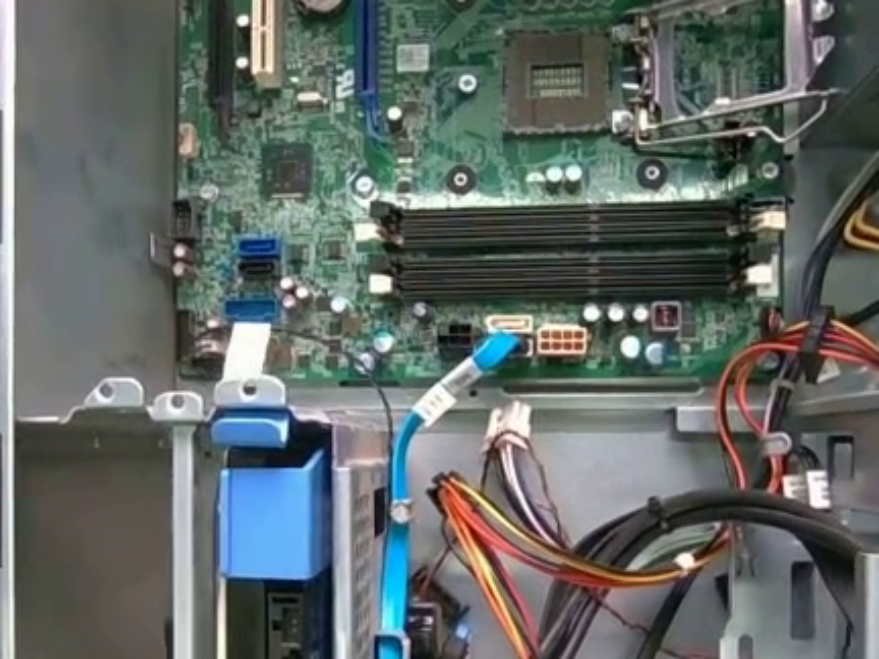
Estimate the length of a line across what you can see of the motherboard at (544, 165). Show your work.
Actual size ≈ 24.3 cm
Edge pixels: (178, 165), (784, 165)
Size in pixels = 784 − 178 = 606 px
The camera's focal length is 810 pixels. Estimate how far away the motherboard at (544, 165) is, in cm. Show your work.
Depth = focal length × actual size / size in pixels = 810 × 24.3 / 606 = 32.5 cm
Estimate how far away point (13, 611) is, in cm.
18.8
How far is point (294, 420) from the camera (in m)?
0.190
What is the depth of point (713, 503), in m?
0.260
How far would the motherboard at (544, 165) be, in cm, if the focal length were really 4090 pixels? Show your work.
Depth = focal length × actual size / size in pixels = 4090 × 24.3 / 606 = 164.0 cm
